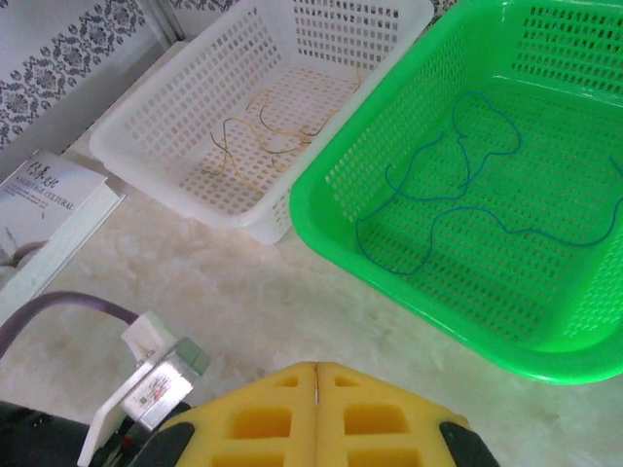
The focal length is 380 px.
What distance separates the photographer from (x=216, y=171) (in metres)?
0.49

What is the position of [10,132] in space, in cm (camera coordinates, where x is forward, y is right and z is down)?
(59.6, -47.5, -16.5)

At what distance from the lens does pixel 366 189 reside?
39.2cm

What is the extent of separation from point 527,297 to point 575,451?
0.12 m

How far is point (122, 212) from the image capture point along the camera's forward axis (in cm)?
50.4

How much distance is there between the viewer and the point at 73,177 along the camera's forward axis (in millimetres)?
501

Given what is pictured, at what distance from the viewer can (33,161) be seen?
54.6 cm

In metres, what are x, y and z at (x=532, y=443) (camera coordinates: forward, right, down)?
(0.275, 0.161, 0.150)

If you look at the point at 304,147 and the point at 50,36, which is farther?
the point at 50,36

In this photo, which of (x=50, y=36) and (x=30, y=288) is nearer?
(x=30, y=288)

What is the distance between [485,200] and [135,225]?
1.352ft

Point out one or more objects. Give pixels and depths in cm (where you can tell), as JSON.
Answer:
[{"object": "grey-white booklet", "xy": [44, 209], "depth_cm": 48.2}, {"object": "green plastic basket", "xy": [360, 170], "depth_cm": 37.5}, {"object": "blue strand", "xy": [468, 177]}, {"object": "small white-and-silver block", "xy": [156, 375], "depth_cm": 20.3}, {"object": "white perforated plastic basket", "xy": [175, 180]}]

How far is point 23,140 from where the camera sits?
2.012 feet

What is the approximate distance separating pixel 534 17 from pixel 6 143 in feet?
2.46

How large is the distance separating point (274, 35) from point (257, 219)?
367mm

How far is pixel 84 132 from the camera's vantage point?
687mm

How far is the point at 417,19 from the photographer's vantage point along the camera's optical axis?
40.2cm

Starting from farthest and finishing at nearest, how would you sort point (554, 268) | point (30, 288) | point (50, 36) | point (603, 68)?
point (50, 36) → point (30, 288) → point (603, 68) → point (554, 268)
